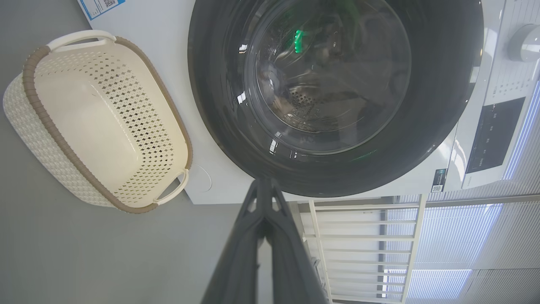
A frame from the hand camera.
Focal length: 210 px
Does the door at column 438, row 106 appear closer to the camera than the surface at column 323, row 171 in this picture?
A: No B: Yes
B

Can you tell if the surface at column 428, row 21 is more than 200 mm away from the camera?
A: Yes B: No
A

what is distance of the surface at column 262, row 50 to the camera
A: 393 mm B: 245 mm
A

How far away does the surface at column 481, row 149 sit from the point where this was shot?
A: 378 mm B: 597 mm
A

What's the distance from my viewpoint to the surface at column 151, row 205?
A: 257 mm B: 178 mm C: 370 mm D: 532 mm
C

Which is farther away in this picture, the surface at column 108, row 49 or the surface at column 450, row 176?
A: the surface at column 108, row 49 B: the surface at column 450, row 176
B

